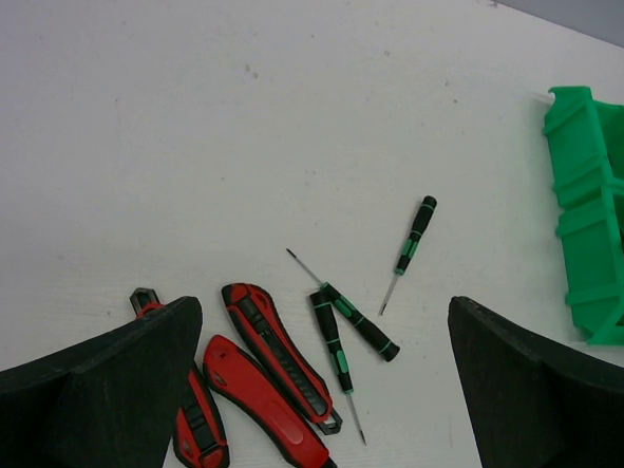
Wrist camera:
**Is the handle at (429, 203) inside a full-height crop that spans from the image's right edge to the gripper?**
Yes

**From the point of view of a person staring straight into this camera, is the handle toward their right or left?**
Left

